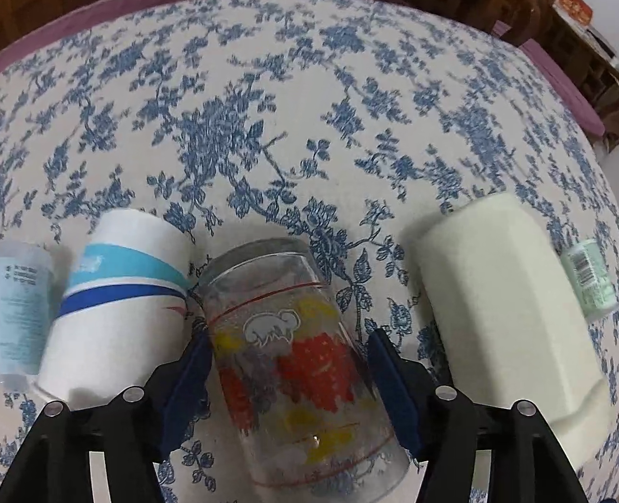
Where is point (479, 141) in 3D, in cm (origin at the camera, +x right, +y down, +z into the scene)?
(15.7, -10.1, 22.5)

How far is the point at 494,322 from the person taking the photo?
0.336 feet

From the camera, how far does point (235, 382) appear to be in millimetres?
95

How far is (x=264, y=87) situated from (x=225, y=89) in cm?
3.1

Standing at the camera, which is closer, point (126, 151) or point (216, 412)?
point (216, 412)

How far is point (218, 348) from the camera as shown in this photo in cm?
10.2

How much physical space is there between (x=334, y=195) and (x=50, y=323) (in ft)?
0.61

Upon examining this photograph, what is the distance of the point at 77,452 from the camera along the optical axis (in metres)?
0.05

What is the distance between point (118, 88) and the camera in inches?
7.78

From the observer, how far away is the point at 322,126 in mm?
201

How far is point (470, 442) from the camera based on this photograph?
0.174 ft

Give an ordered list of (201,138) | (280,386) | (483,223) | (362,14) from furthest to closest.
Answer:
(362,14), (201,138), (483,223), (280,386)

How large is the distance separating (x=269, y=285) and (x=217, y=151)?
0.398 ft

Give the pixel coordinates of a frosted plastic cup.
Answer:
(13,313)

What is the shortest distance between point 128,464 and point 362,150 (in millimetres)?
209

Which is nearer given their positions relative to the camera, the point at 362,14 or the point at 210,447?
the point at 210,447

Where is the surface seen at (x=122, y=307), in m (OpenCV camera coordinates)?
(-0.068, 0.020, 0.091)

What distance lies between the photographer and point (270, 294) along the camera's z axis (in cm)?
10.1
